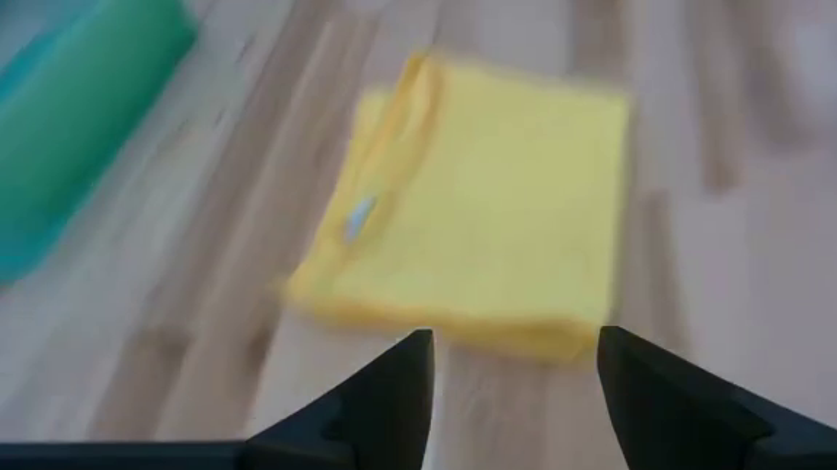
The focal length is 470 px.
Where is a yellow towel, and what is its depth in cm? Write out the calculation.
Location: (463, 248)
Endpoints: (339, 178), (616, 238)
Size in pixels = sqrt((616 - 339)^2 + (238 - 178)^2) = 283 px
True size: about 15.3 cm
Distance from the camera = focal length * true size / size in pixels = 470 * 15.3 / 283 = 25.4 cm
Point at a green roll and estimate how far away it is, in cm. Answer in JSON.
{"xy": [82, 80], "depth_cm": 29.5}
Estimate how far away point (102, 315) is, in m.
0.254
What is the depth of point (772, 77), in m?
0.275
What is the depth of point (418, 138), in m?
0.259
